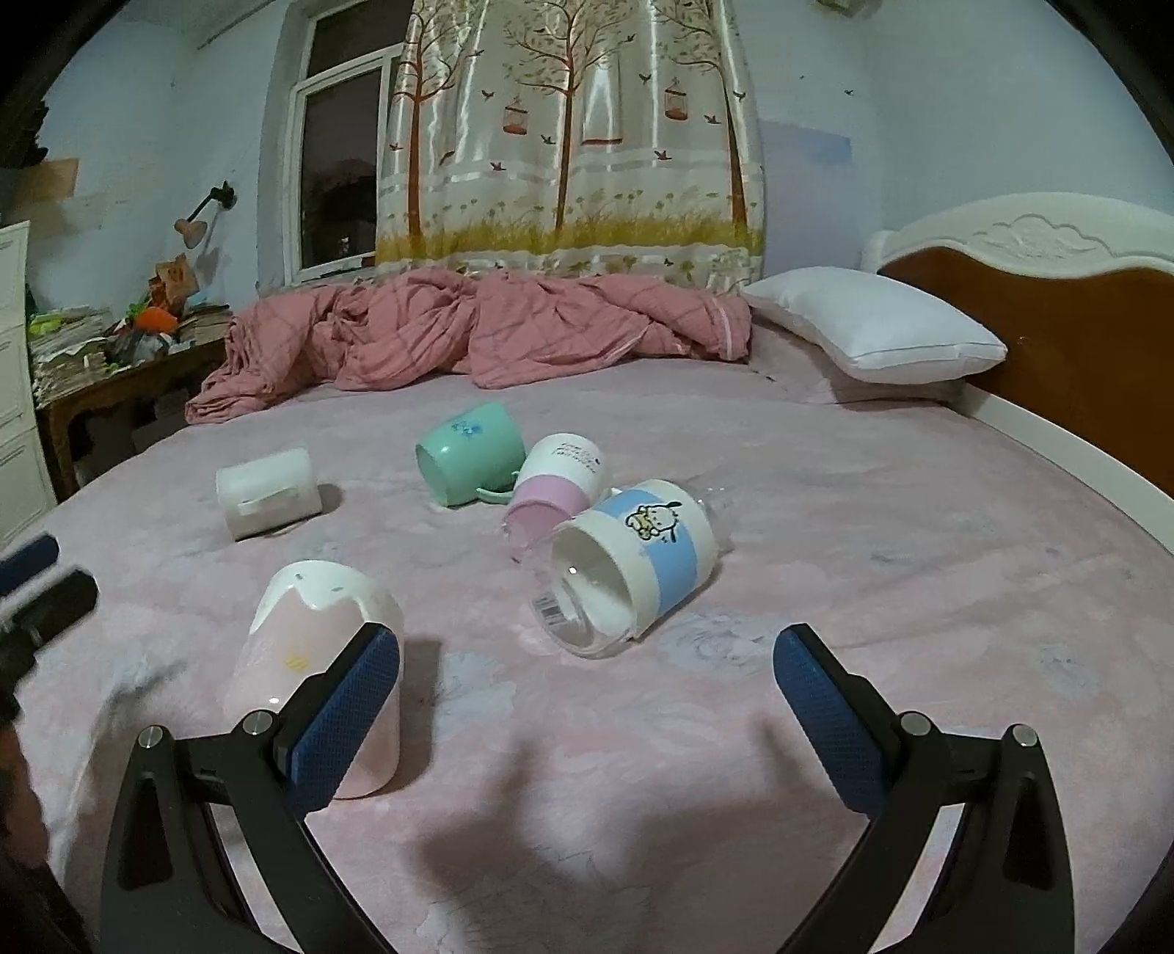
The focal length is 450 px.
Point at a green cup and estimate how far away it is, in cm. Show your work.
Pixel: (475, 455)
Edge pixels: (455, 418), (493, 502)
Apparent size = √((493 - 455)² + (502 - 418)²) = 92 px
Real size ≈ 9.2 cm
Distance = focal length · real size / apparent size = 450 · 9.2 / 92 = 45.0 cm
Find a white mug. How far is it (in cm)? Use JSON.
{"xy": [315, 604], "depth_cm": 16.9}
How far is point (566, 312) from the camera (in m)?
1.056
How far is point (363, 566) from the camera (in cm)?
33.9
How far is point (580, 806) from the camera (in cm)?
15.4
